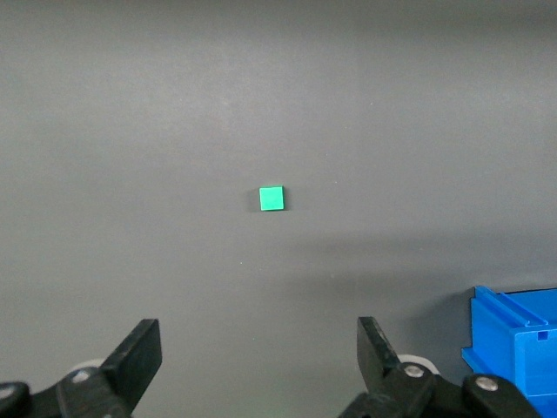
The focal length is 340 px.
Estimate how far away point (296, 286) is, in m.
0.591
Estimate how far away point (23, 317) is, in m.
0.610
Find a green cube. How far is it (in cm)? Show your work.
Pixel: (271, 195)
Opposite edges: (271, 186), (272, 210)
Span in the image = √((272 − 271)² + (210 − 186)²) = 24 px
Physical span ≈ 3.8 cm
Distance = focal length × physical span ÷ span in the image = 340 × 3.8 ÷ 24 = 53.8 cm
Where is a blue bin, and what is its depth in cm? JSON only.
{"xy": [513, 347], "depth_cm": 45.5}
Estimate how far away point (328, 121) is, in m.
0.545
